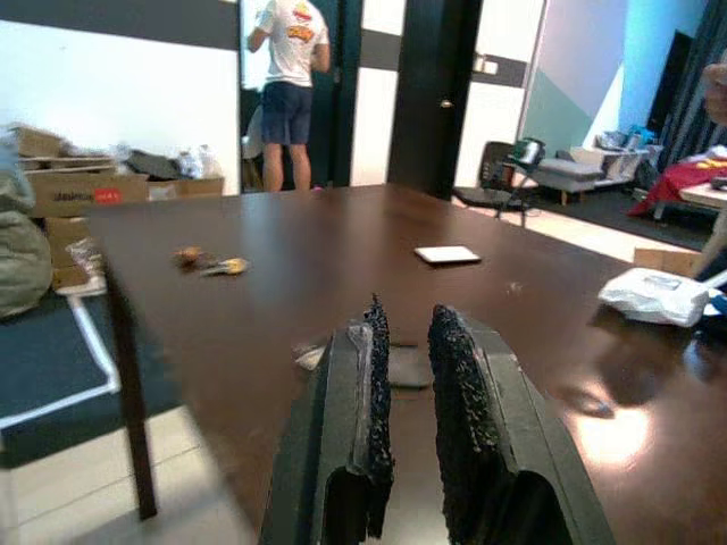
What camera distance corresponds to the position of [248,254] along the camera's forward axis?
58.3 cm

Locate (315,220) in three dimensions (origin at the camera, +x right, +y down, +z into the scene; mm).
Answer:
(-87, -83, 821)

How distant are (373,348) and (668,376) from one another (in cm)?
41.8

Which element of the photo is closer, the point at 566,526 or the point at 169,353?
the point at 566,526

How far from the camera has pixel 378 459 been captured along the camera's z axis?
2.66 inches

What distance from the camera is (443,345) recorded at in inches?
3.72

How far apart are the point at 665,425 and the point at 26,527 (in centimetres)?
107.1

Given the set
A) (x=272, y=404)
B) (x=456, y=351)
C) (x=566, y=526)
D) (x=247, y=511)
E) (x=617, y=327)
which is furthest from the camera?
(x=617, y=327)

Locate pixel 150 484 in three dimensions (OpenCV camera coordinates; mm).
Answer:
(-404, 412, 866)

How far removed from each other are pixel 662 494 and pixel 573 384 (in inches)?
4.40

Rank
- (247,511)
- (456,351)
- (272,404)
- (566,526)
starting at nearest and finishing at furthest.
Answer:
(566,526) < (456,351) < (247,511) < (272,404)

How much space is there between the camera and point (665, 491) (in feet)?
0.89

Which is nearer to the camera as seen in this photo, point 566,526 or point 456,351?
point 566,526

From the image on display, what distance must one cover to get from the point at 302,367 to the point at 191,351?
0.09 m

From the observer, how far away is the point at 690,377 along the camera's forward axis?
1.318ft

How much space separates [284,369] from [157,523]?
73.4 cm

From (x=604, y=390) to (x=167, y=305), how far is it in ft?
1.30

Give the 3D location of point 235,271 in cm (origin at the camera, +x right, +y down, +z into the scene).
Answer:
(-14.6, 0.5, 52.2)

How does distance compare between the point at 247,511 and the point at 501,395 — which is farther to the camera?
the point at 247,511

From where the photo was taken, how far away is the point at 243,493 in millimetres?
247

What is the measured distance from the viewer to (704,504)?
0.27 meters

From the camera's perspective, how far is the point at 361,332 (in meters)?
0.09

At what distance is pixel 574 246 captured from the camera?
78.0cm
